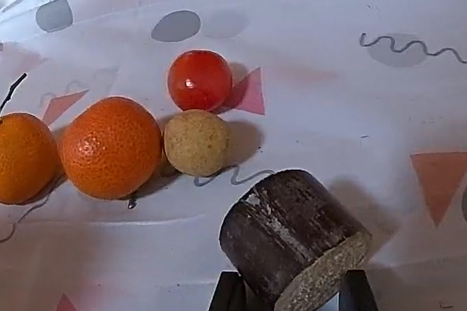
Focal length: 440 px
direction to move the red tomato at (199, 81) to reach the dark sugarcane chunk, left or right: right
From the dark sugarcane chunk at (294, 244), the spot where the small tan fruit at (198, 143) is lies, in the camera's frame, 1.3in left, 1.1in up and 1.8in forward.
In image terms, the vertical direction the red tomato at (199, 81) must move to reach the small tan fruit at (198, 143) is down.
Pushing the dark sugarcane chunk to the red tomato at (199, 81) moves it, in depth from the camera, farther
